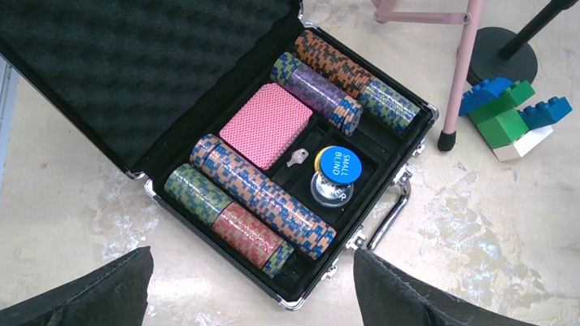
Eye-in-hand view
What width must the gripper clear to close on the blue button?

About 4.8 centimeters.

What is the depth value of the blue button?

About 40.6 centimeters.

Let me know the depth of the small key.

About 42.3 centimeters.

